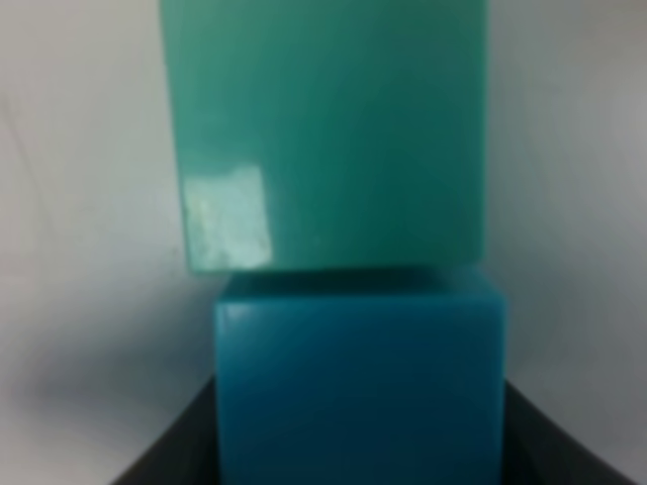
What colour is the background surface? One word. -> Grey
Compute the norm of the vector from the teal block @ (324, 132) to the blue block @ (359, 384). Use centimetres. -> 3.7
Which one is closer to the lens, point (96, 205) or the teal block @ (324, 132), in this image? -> teal block @ (324, 132)
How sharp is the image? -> Blurry and soft
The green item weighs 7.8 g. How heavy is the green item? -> 7.8 g
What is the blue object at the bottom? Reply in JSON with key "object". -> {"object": "block"}
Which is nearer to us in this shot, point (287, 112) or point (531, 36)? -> point (287, 112)
